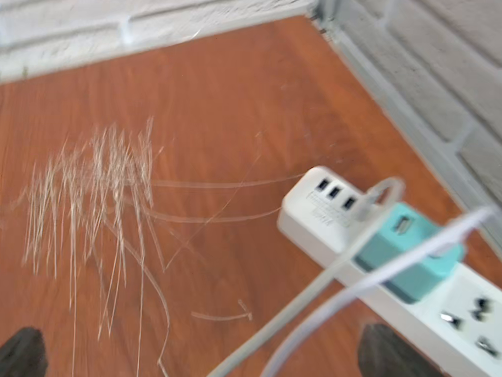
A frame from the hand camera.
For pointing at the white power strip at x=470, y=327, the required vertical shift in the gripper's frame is down.
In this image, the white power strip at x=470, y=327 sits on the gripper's right.
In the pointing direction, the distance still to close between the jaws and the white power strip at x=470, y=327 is 0.071 metres.
